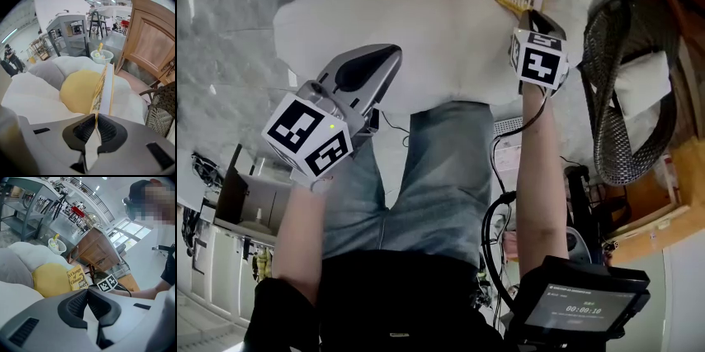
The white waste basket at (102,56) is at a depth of 63.3 centimetres.
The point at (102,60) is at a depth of 54.4 centimetres.
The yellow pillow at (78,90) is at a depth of 33.1 centimetres.
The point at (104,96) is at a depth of 11.8 centimetres.
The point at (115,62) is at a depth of 68.6 centimetres.
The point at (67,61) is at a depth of 45.3 centimetres.
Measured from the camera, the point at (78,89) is 33.3 centimetres away.
